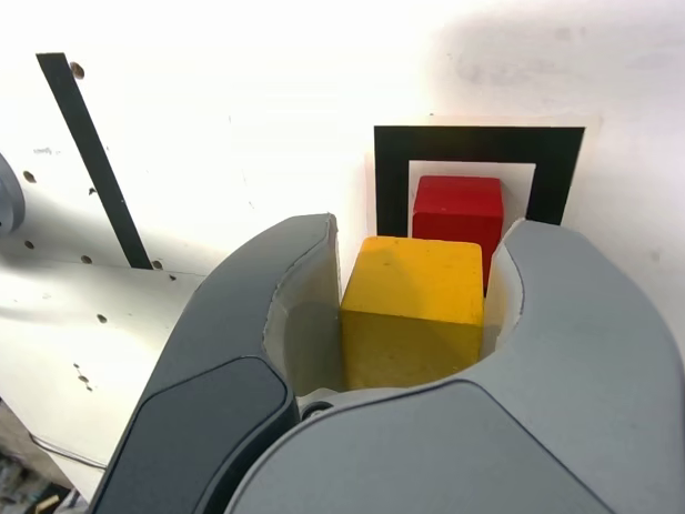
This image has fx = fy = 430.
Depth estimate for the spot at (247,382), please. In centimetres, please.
Roughly 7.0 centimetres.
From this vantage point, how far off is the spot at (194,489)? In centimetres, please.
About 5.7 centimetres from the camera.
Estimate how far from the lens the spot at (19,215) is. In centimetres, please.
Approximately 31.0 centimetres.
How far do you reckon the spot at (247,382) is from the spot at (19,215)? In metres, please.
Around 0.330 metres, point to point.
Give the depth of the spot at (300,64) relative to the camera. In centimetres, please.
20.9 centimetres.
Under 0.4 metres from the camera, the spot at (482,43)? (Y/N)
Y
